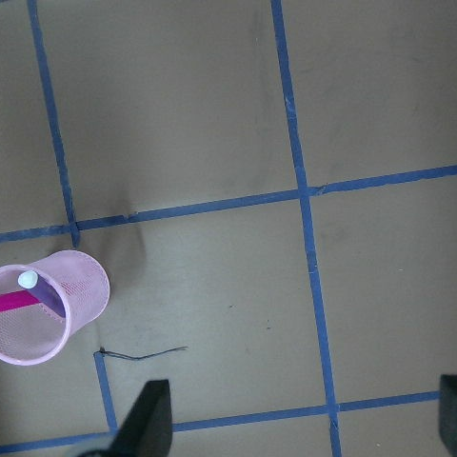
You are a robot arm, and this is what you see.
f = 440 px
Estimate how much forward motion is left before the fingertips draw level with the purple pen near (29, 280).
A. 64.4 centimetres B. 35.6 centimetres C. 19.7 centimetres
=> C.
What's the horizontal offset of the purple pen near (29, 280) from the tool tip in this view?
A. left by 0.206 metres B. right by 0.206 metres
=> A.
